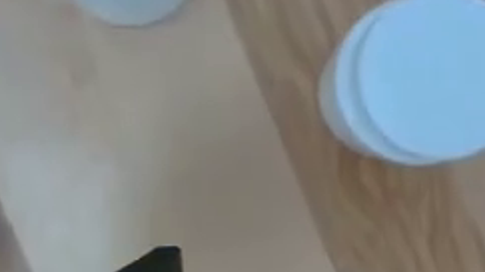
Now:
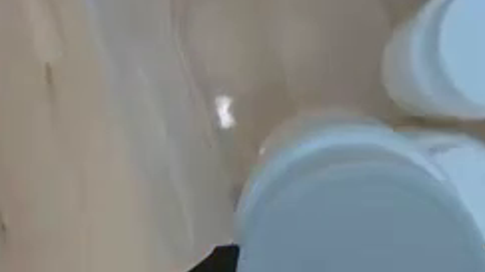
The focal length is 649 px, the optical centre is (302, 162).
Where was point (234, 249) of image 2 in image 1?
on the gripper
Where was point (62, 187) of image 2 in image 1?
out of view
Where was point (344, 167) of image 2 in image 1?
moved
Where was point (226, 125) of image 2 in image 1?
out of view
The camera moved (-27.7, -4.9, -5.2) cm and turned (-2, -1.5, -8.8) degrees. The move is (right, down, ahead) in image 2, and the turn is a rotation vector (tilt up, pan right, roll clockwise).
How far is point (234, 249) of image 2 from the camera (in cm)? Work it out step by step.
Match in image 1: it moves with the camera, so can't triangulate
Depth by eye ≈ 10.5 cm
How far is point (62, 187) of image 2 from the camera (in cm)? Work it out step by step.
Match in image 1: out of view, so can't triangulate
Depth by eye ≈ 24.5 cm
